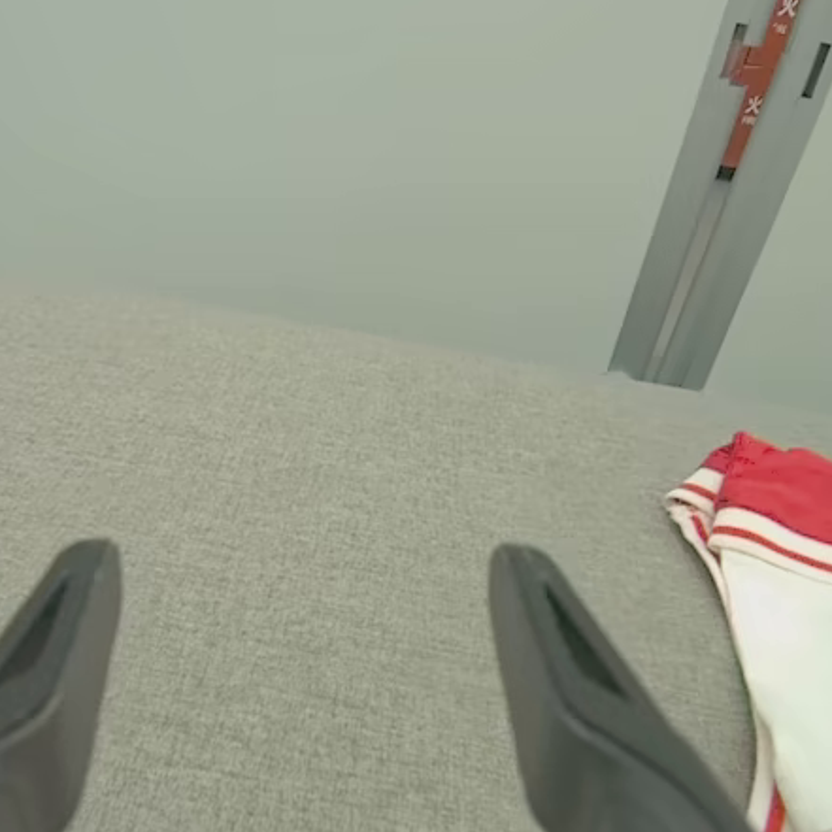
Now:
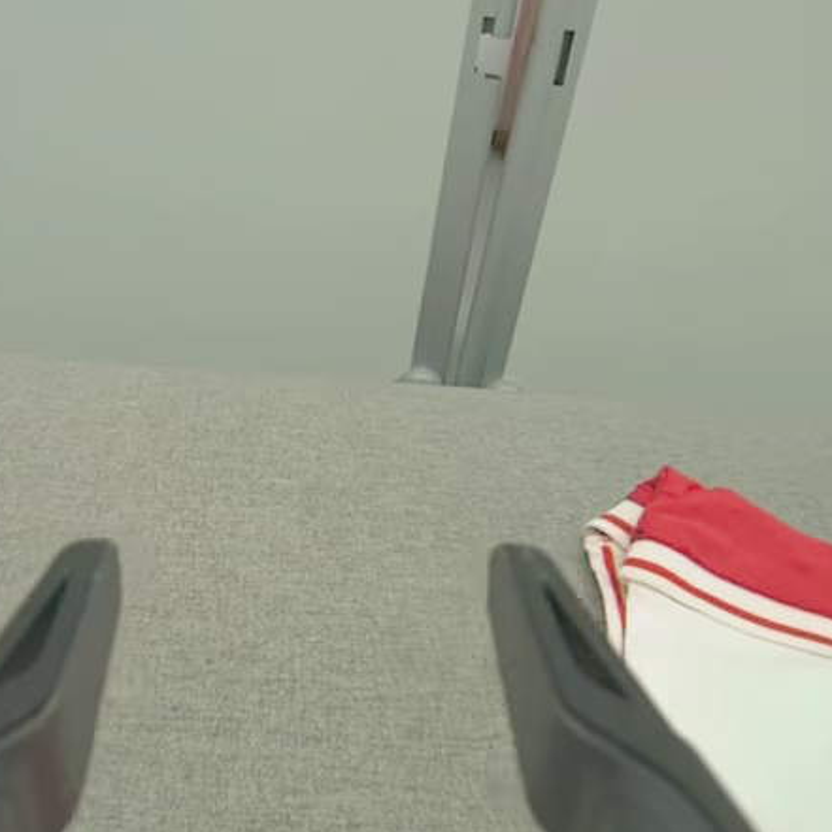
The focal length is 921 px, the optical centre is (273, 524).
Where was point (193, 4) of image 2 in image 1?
out of view
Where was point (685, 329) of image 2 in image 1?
out of view
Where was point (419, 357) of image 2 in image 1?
[618, 359]
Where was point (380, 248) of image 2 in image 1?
[595, 246]
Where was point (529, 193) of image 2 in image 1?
[759, 203]
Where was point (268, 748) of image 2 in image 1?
hidden
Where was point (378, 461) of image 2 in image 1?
[616, 445]
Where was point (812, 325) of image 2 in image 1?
out of view
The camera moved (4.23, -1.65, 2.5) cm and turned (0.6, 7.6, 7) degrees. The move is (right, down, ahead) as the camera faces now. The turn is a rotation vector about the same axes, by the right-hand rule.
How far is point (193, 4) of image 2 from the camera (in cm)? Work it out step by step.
In image 1: out of view, so can't triangulate
Depth ~ 61.9 cm
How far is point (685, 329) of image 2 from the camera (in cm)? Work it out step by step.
In image 1: out of view, so can't triangulate
Depth ~ 74.2 cm
